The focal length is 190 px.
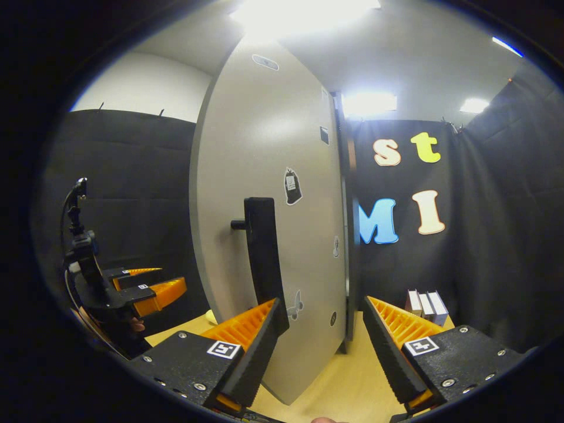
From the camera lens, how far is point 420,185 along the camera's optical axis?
2.927ft

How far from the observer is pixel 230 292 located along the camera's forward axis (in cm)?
14.6

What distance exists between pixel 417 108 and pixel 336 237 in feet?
5.107

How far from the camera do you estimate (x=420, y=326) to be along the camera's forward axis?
67 mm

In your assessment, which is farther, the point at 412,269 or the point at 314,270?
the point at 412,269

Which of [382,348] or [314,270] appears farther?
[314,270]

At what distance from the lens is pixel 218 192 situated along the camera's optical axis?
5.92 inches

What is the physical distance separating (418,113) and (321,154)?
1428 mm

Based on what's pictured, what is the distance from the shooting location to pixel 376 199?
1.010 m

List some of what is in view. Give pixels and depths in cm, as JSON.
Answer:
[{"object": "handle", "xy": [263, 258], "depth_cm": 15.3}]

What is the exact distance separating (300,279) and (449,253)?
98.6cm

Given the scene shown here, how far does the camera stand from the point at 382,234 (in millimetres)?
917

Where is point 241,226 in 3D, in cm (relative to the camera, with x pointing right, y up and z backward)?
(-3.5, -1.4, -15.7)

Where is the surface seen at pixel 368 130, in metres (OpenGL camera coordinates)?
(0.634, 0.721, -1.209)

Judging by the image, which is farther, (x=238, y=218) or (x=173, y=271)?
(x=173, y=271)

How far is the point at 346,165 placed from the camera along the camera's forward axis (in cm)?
41.5

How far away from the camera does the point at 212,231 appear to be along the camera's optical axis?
0.470 feet

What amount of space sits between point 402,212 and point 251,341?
1081mm
